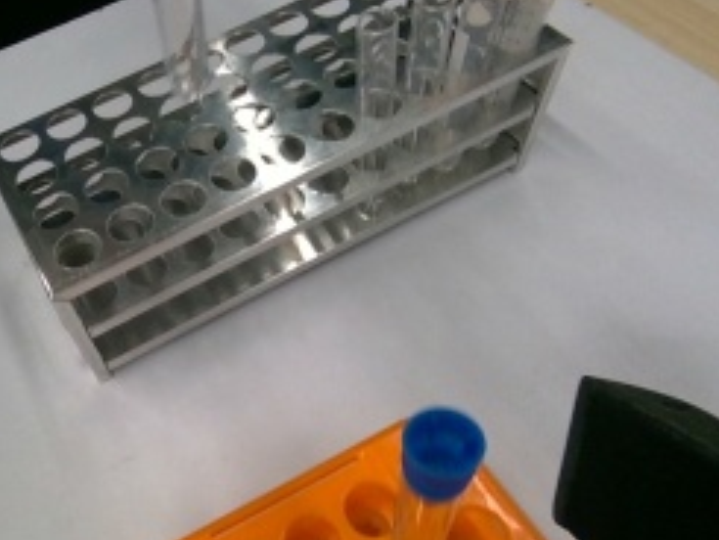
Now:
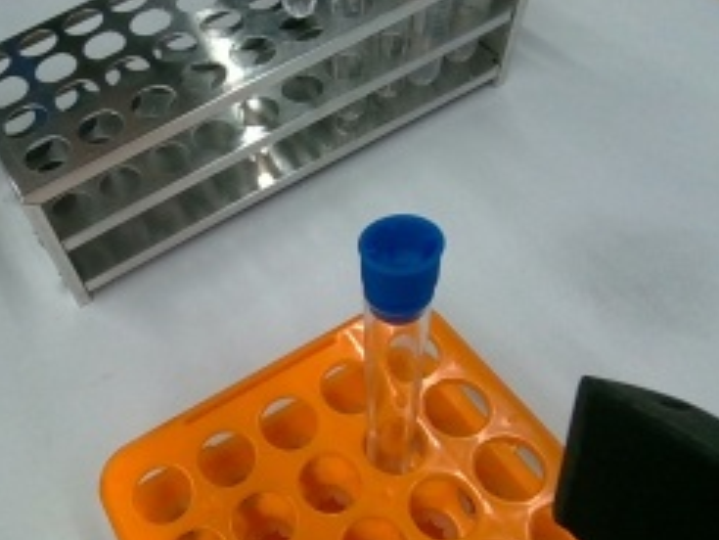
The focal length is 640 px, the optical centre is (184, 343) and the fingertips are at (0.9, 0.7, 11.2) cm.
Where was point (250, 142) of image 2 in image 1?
[277, 233]
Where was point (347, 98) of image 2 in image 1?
[372, 190]
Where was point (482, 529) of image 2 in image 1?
out of view
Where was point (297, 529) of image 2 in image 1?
out of view
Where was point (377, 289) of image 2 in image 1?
[419, 481]
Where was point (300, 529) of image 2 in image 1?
out of view
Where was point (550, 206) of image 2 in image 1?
[566, 303]
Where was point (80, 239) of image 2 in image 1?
[105, 326]
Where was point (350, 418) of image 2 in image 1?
out of view
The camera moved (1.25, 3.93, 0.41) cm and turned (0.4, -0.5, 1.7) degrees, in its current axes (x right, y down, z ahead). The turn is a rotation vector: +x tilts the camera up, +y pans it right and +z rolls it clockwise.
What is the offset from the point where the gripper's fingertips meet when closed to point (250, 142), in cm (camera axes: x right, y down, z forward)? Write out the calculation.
Same point in image 1: (277, 233)
Lens distortion: small
Without the rotation = (277, 233) rotated by (-0.4, 0.5, -1.7) degrees = (279, 235)
Disparity in y = 235 - 142 = 93 px
Pixels from centre = 235 - 343 = -108 px
Depth = (focal length * move down - pixels from centre * move ahead) / disparity = (640 * 3.93 - (-108) * 0.41) / 93 = (2515.2 - (-44.28)) / 93 = 2559.48 / 93 = 27.5 cm
Right of the camera = (x - centre x) * depth / focal length = (250 - 184) * 27.5 / 640 = 2.8 cm
Down from the camera = (y - centre y) * depth / focal length = (142 - 343) * 27.5 / 640 = -8.6 cm
Offset = (right, down, depth) - fingertips = (2.8, -8.6, 27.5) - (0.9, 0.7, 11.2) = (1.9, -9.3, 16.3) cm
Would closing now pinch that exact spot? no
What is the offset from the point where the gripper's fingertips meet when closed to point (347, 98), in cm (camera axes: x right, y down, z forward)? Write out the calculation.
Same point in image 1: (372, 190)
Lens distortion: small
Without the rotation = (372, 190) rotated by (-0.4, 0.5, -1.7) degrees = (373, 189)
Disparity in y = 189 - 98 = 91 px
Pixels from centre = 189 - 343 = -154 px
Depth = (focal length * move down - pixels from centre * move ahead) / disparity = (640 * 3.93 - (-154) * 0.41) / 91 = (2515.2 - (-63.14)) / 91 = 2578.34 / 91 = 28.3 cm
Right of the camera = (x - centre x) * depth / focal length = (347 - 184) * 28.3 / 640 = 7.2 cm
Down from the camera = (y - centre y) * depth / focal length = (98 - 343) * 28.3 / 640 = -10.8 cm
Offset = (right, down, depth) - fingertips = (7.2, -10.8, 28.3) - (0.9, 0.7, 11.2) = (6.3, -11.5, 17.1) cm
Would closing now pinch that exact spot? no
